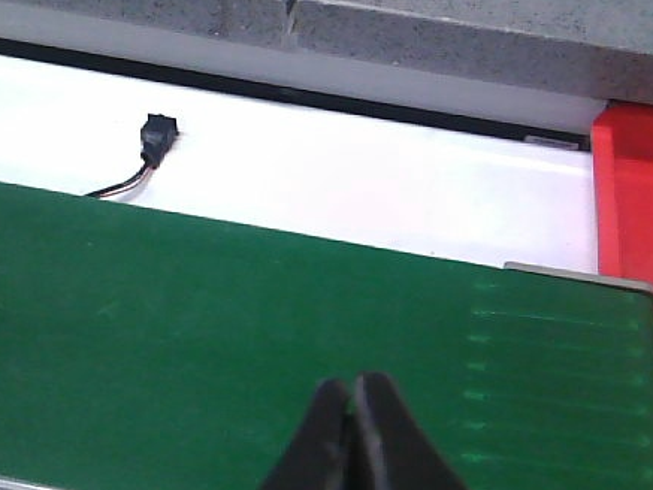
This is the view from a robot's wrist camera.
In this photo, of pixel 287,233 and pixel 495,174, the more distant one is pixel 495,174.
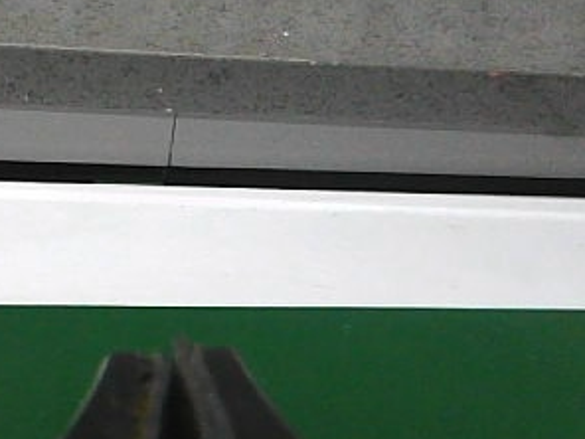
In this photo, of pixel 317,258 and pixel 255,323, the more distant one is pixel 317,258.
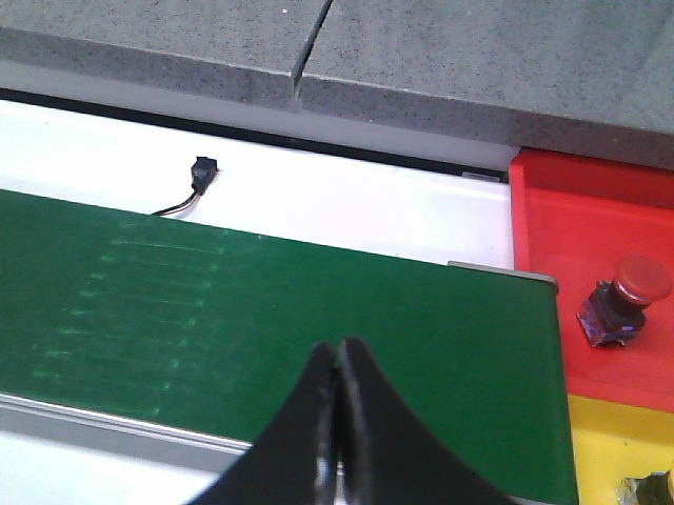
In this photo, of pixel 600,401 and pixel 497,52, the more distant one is pixel 497,52.
